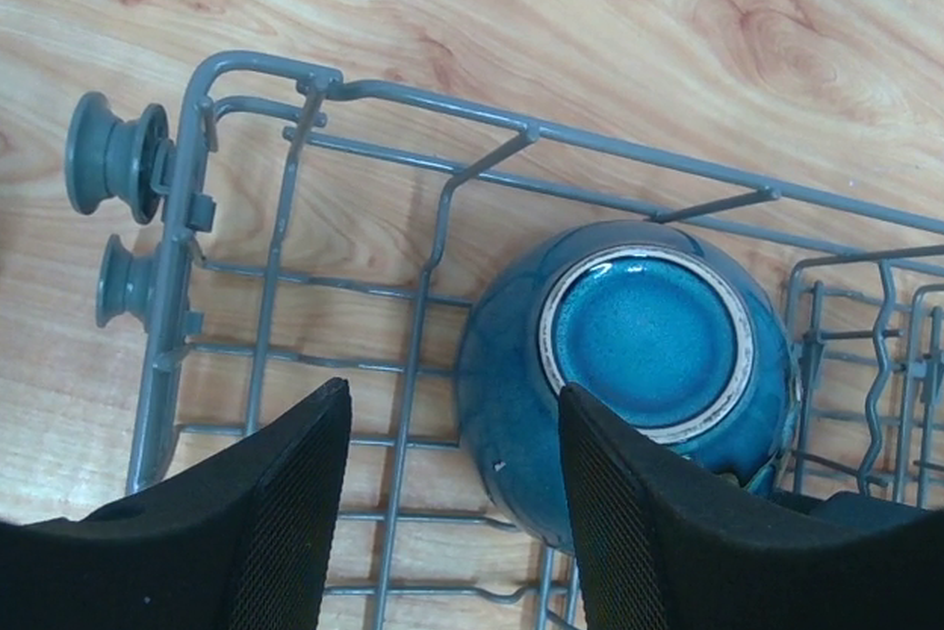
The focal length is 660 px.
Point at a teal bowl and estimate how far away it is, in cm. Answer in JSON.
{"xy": [628, 314], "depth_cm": 18.8}
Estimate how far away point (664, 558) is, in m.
0.071
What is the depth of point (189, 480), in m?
0.089
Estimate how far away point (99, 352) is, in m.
0.224
